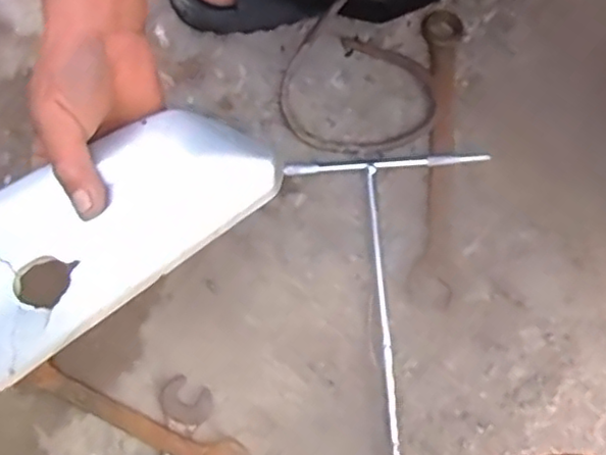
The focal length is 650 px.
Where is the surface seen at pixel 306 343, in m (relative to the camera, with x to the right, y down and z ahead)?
(0.002, 0.088, 0.498)

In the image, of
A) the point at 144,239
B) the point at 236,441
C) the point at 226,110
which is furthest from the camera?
the point at 226,110

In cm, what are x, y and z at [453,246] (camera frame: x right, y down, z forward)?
(11.8, 1.5, 51.8)

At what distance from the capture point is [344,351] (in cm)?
49.8

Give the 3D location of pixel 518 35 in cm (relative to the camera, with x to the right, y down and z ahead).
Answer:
(18.5, -16.5, 56.2)

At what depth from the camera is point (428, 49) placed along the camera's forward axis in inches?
21.93

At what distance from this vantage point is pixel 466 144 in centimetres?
53.6

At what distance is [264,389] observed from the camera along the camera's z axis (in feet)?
1.61

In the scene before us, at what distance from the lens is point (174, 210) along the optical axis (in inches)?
15.67

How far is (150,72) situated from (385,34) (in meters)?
0.24

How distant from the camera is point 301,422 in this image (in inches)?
19.20

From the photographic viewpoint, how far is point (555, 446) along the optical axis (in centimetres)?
49.1

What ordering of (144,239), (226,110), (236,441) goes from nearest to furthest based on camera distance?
(144,239)
(236,441)
(226,110)

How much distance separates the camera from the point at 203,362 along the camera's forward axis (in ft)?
1.60

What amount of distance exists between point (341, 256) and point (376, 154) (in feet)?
0.28

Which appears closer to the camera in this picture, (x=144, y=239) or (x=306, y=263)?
(x=144, y=239)

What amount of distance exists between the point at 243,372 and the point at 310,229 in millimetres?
121

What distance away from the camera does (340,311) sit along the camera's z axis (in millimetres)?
504

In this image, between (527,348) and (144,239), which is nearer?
(144,239)

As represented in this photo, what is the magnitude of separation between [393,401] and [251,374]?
10.6 cm

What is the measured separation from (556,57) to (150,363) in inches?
16.54

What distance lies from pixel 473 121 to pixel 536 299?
5.92 inches

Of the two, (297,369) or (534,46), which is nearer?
(297,369)
